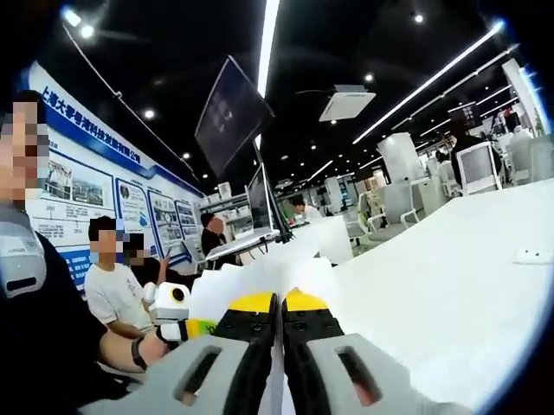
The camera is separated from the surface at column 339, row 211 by 486 cm.
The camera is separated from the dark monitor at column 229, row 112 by 67 cm.
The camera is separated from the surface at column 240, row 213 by 485 cm.
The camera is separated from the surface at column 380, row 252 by 46 cm.
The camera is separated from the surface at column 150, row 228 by 206 cm.
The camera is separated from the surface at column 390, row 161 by 494 cm.
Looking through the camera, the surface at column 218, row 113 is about 73 cm away.
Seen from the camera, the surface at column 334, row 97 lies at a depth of 245 cm.
